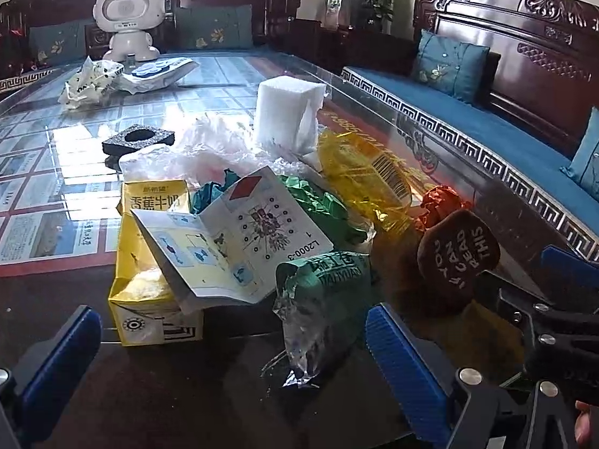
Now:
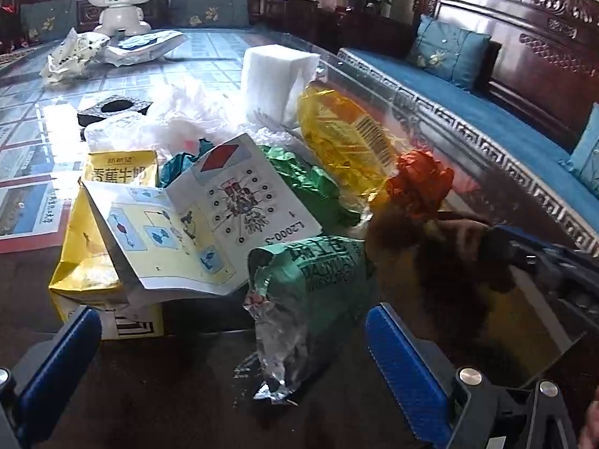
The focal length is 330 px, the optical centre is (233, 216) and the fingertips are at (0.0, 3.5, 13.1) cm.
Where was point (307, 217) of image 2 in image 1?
[321, 236]
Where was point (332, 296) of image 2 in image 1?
[343, 301]
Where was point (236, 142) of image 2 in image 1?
[259, 174]
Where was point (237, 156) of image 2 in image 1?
[260, 186]
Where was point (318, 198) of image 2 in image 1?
[330, 219]
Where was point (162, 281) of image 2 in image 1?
[208, 291]
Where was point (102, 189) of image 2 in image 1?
[148, 216]
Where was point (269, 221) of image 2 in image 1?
[290, 241]
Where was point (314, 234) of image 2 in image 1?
[327, 250]
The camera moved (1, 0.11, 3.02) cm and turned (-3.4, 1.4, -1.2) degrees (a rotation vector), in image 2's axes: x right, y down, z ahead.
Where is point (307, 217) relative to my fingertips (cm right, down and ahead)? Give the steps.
Same point in image 1: (321, 236)
Lens distortion: small
With the camera's turn undone = (321, 236) rotated by (3.4, -1.4, 1.2) degrees = (312, 218)
Shift in x = 312 - 307 = 5 px, too small to triangulate
Estimated depth ≈ 15.0 cm
Right of the camera = (x - centre x) × depth / focal length = (307 - 233) × 15.0 / 330 = 3.4 cm
Down from the camera = (y - centre y) × depth / focal length = (217 - 216) × 15.0 / 330 = 0.0 cm
From the fingertips = (right, down, depth) - fingertips = (3.4, 0.0, 15.0) - (0.0, 3.5, 13.1) = (3.4, -3.5, 1.9) cm
Would the fingertips close on that exact spot? no
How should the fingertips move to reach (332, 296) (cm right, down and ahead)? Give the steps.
Same point in image 1: (343, 301)
Lens distortion: too large to triangulate
Estimated depth ≈ 11.7 cm
Right of the camera ≈ 3.7 cm
Down from the camera ≈ 3.0 cm
From the fingertips = (right, down, depth) - fingertips = (3.7, 3.0, 11.7) - (0.0, 3.5, 13.1) = (3.7, -0.5, -1.4) cm
Would the fingertips close on that exact spot? maybe
